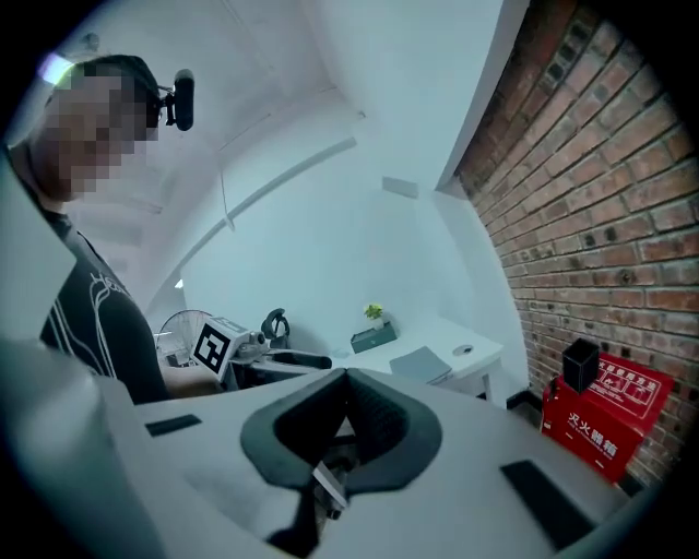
Where along the depth axis is the surface at <419, 289>, counting from the camera? A rough figure will do.
approx. 36 in

Judging from the image, how far is the surface at <326, 265> from the surface at <435, 158>? A rough figure will do.
approx. 32 in

Tell me how far it is between the surface at <338, 229> and the surface at <209, 332>. A rough figure will do.
approx. 37 in

Give me the depth of the surface at <326, 265>. A rough figure will do.
approx. 40 in

